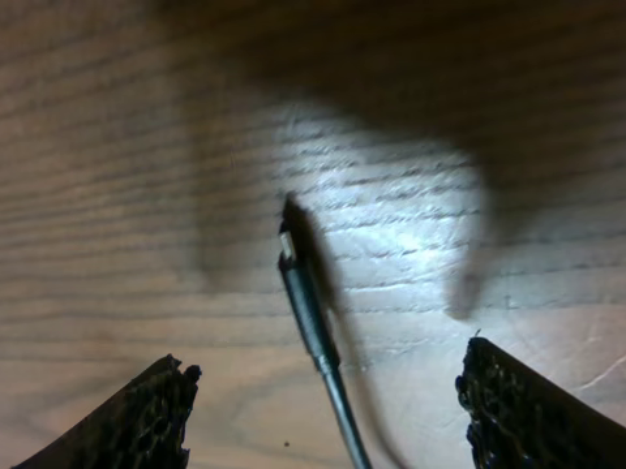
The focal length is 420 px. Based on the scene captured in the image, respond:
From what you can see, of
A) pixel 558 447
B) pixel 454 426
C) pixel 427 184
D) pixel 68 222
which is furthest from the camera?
pixel 454 426

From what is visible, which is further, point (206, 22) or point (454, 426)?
point (454, 426)

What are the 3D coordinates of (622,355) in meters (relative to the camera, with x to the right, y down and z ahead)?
(0.073, 0.029, 0.100)

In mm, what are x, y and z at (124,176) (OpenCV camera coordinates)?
(-41, -13, 91)

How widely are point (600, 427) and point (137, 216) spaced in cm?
9.5

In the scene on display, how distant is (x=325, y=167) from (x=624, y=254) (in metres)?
0.06

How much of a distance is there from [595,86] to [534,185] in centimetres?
1.9

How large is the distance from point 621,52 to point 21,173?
11.8cm

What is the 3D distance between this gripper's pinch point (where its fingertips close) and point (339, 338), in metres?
0.02

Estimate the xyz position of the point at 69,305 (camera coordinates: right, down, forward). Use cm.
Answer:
(-7.1, 2.1, 12.2)

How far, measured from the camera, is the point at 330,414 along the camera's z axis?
13.7cm

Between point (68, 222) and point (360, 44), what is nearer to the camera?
point (360, 44)

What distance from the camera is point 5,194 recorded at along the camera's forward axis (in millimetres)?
99

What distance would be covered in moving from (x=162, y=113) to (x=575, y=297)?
94 mm

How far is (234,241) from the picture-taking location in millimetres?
97

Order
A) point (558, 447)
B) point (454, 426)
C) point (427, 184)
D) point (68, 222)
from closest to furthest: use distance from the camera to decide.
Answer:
point (558, 447) → point (427, 184) → point (68, 222) → point (454, 426)

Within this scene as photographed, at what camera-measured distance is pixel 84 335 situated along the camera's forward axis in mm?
131

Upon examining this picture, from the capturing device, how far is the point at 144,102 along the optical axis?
0.261 feet

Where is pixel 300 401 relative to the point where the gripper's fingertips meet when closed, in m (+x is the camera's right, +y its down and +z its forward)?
(-0.003, 0.019, 0.040)

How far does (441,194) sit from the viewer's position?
0.269 ft

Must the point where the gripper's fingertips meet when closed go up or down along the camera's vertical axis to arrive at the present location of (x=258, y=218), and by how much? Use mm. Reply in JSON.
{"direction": "up", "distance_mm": 38}

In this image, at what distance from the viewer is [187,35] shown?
2.79 inches

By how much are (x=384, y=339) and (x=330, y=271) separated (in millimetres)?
26

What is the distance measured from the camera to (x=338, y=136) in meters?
0.08

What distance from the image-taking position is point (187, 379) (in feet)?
0.31

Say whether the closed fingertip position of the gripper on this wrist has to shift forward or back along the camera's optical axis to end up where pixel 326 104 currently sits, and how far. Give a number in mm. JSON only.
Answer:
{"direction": "back", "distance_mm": 20}
